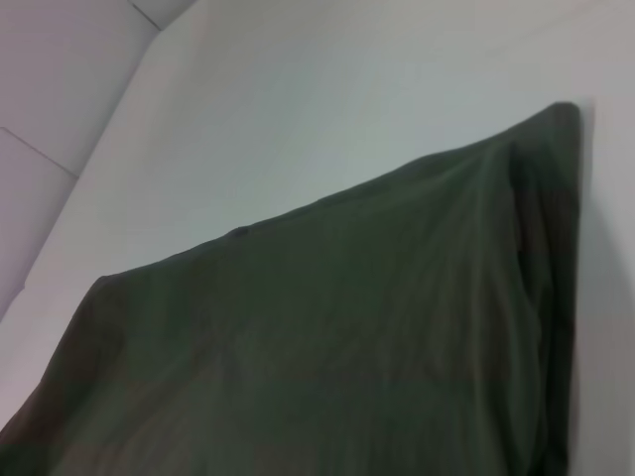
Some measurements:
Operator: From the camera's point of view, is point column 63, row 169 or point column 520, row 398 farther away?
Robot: point column 63, row 169
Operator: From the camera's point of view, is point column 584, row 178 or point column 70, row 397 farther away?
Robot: point column 70, row 397
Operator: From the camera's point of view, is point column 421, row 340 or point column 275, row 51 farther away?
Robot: point column 275, row 51
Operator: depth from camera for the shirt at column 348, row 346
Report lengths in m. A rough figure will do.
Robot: 0.34
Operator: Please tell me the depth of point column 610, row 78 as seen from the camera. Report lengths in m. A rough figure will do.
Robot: 0.32
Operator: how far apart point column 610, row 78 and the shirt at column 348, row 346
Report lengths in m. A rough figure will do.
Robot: 0.20
